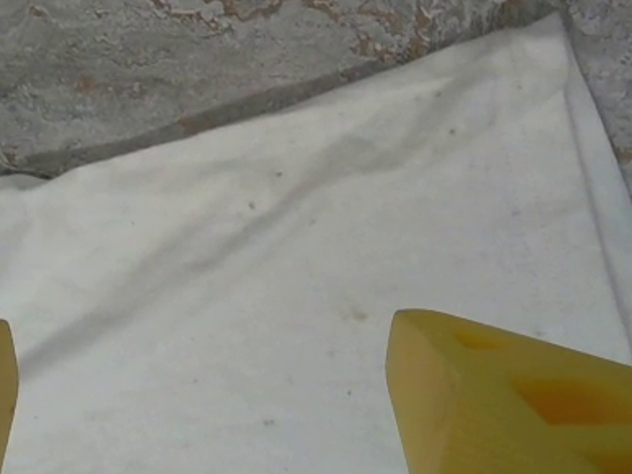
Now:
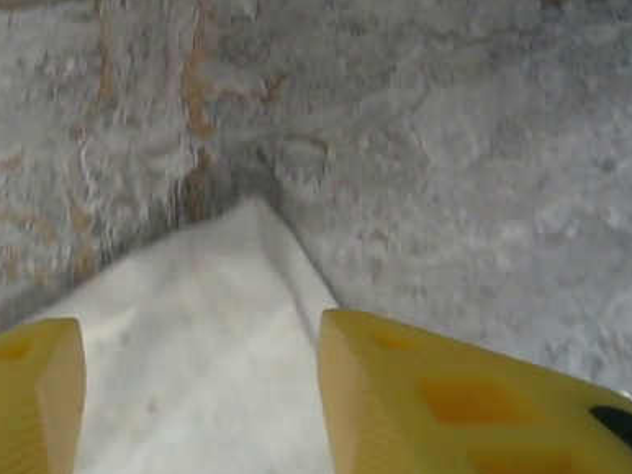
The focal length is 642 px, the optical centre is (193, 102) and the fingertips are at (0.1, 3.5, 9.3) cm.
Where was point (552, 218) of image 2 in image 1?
out of view
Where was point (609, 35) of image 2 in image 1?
out of view
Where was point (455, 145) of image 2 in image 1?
out of view
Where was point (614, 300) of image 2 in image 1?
out of view
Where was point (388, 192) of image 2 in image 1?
out of view
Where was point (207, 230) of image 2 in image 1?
[510, 38]
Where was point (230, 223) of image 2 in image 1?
[529, 35]
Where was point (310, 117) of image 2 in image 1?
out of view
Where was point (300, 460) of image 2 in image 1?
[541, 206]
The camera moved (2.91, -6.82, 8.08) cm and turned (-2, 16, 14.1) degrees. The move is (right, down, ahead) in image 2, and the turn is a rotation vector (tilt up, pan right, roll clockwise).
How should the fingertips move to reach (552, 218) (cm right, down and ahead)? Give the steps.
In image 1: out of view, so can't triangulate
Depth by eye ≈ 12.2 cm
Right of the camera = (x − centre x) × depth ÷ focal length = (552 − 193) × 12.2 ÷ 642 = 6.8 cm
Down from the camera = (y − centre y) × depth ÷ focal length = (218 − 102) × 12.2 ÷ 642 = 2.2 cm
From the fingertips = (right, down, depth) − fingertips = (6.8, 2.2, 12.2) − (0.1, 3.5, 9.3) = (6.7, -1.3, 2.9) cm
Between the fingers? no
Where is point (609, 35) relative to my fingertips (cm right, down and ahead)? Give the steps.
In image 1: out of view, so can't triangulate
Depth by eye ≈ 11.8 cm
Right of the camera ≈ 7.8 cm
Down from the camera ≈ -1.3 cm
From the fingertips = (right, down, depth) − fingertips = (7.8, -1.3, 11.8) − (0.1, 3.5, 9.3) = (7.7, -4.8, 2.5) cm
Between the fingers? no
